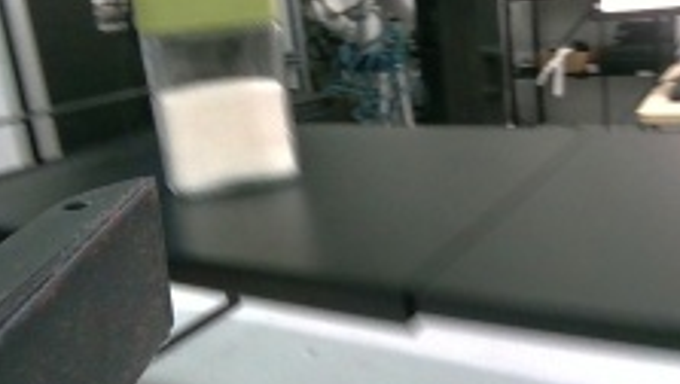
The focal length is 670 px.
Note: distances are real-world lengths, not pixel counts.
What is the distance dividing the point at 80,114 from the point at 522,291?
199.6 centimetres

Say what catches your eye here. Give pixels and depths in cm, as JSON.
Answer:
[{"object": "green-lidded jar", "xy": [211, 38], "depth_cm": 29.2}]

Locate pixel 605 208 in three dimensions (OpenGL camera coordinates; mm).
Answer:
(93, -6, -222)

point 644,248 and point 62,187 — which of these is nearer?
point 644,248

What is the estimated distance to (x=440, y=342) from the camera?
43.9cm

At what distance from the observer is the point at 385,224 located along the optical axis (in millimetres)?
239

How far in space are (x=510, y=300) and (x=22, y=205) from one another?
10.05 inches

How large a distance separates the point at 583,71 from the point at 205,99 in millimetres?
2806

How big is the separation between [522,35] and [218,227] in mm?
3244

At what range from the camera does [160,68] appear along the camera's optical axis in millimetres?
296

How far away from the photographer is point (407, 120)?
2.458m

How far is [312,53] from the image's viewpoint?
9.029ft

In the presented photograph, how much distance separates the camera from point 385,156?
1.105ft

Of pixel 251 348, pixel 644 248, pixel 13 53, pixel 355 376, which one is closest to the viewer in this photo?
pixel 644 248

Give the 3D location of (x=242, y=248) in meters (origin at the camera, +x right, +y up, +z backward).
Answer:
(-0.032, -0.019, -0.234)

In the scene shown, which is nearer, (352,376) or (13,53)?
(352,376)

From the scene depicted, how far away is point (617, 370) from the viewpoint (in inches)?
14.78

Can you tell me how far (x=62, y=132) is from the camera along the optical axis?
6.449 ft
